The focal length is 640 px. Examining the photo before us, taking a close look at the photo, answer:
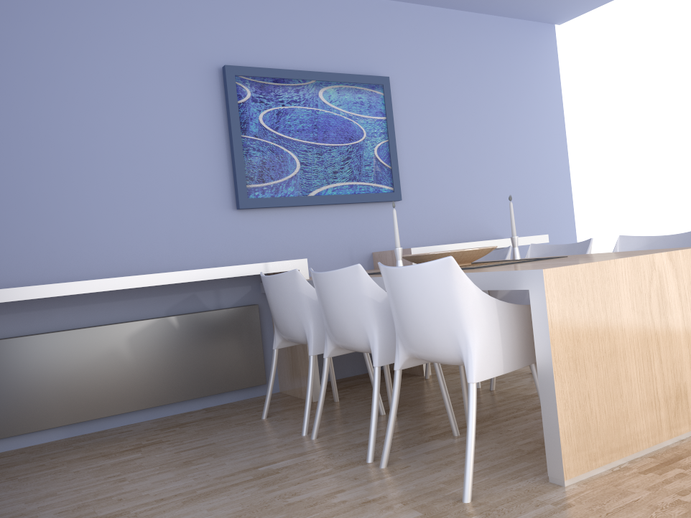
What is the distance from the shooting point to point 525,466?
231 cm

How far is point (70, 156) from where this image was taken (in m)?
3.55

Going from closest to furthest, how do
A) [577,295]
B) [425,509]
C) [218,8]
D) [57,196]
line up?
1. [425,509]
2. [577,295]
3. [57,196]
4. [218,8]

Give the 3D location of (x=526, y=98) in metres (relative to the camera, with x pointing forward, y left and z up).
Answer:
(5.43, -1.55, 1.37)

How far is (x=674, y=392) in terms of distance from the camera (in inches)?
95.1

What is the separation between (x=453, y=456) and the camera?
2502mm

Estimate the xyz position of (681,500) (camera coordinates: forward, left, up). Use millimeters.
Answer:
(1895, -1000, -720)

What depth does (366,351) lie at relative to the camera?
2724 millimetres

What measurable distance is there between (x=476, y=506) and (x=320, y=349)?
4.20ft

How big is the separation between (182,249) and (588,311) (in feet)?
8.12

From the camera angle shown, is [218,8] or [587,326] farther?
[218,8]

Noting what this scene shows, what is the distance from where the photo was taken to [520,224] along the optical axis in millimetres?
5312

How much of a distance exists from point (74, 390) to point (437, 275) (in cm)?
228

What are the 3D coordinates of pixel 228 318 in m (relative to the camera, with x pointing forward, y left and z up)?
(3.89, 0.71, -0.36)

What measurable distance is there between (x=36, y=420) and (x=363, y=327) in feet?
6.24

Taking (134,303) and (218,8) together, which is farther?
(218,8)

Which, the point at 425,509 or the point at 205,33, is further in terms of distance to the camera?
the point at 205,33

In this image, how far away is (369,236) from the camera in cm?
454

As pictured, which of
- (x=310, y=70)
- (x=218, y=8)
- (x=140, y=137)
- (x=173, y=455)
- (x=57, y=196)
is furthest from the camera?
(x=310, y=70)

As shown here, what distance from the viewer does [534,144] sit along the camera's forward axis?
544 centimetres

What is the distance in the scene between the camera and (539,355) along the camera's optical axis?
6.99 feet

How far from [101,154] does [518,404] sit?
2655mm

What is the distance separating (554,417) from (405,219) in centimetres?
275
